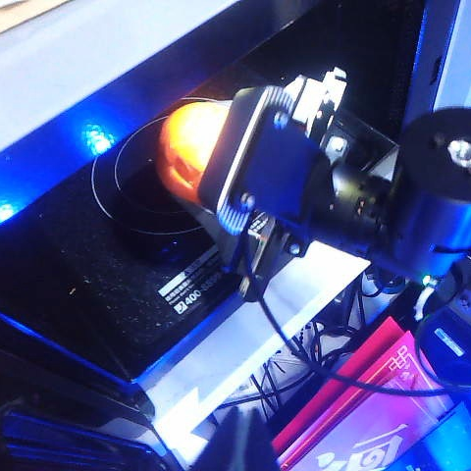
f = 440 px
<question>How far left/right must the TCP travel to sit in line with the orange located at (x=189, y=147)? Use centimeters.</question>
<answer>Roughly 6.1 cm to the left for the orange located at (x=189, y=147).</answer>
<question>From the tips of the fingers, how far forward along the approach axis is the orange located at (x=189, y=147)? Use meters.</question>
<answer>The orange located at (x=189, y=147) is 0.234 m ahead.</answer>
